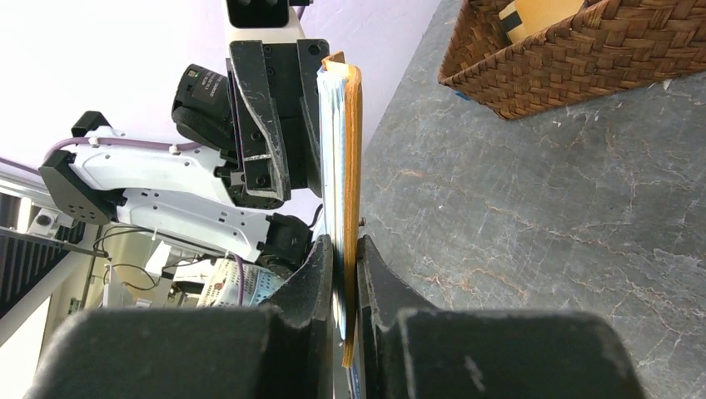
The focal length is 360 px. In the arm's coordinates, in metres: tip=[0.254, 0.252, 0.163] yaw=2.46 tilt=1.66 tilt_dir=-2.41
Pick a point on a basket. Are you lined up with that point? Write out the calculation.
Basket: pixel (628, 45)
Spot straight below the gripper: (601, 333)
Offset right in the image ≈ 0.115 m
Offset up in the image ≈ 0.098 m
Image right, in the arm's axes = (cos(yaw), sin(yaw)) = (cos(2.46), sin(2.46)) = (-0.777, 0.630)
Image up, in the arm's axes = (-sin(yaw), cos(yaw)) = (-0.630, -0.777)
Move = offset right * image right + offset up * image up = 0.115 * (-0.777, 0.630) + 0.098 * (-0.630, -0.777) = (-0.151, -0.004) m
Target = tip + move = (0.254, 0.252) + (-0.151, -0.004) = (0.103, 0.248) m
Distance to move = sqrt((-0.151)^2 + (-0.004)^2) = 0.151 m
Lined up (within 0.02 m)? 0.151 >= 0.02, so no
